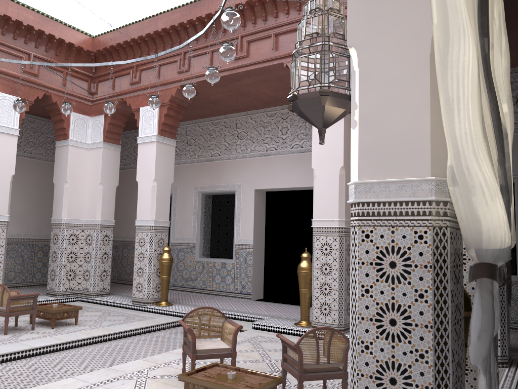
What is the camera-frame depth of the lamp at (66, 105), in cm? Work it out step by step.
Opposite edges: (70, 67), (62, 113)
Physical size across the view ≈ 31.4 cm
Apparent size = √((70 - 62)² + (113 - 67)²) = 47 px
Focal length ≈ 450 px
Depth = focal length · physical size / apparent size = 450 · 31.4 / 47 = 300.6 cm
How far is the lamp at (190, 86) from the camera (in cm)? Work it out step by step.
Opposite edges: (189, 43), (189, 100)
Physical size across the view ≈ 33.1 cm
Apparent size = 100 - 43 = 57 px
Depth = focal length · physical size / apparent size = 450 · 33.1 / 57 = 261.3 cm
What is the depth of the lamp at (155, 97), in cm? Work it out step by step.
Opposite edges: (155, 54), (159, 107)
Physical size across the view ≈ 33.4 cm
Apparent size = √((159 - 155)² + (107 - 54)²) = 53 px
Depth = focal length · physical size / apparent size = 450 · 33.4 / 53 = 283.6 cm
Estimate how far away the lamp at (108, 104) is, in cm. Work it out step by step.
Opposite edges: (112, 62), (103, 110)
Physical size across the view ≈ 32.8 cm
Apparent size = √((112 - 103)² + (110 - 62)²) = 49 px
Depth = focal length · physical size / apparent size = 450 · 32.8 / 49 = 301.2 cm
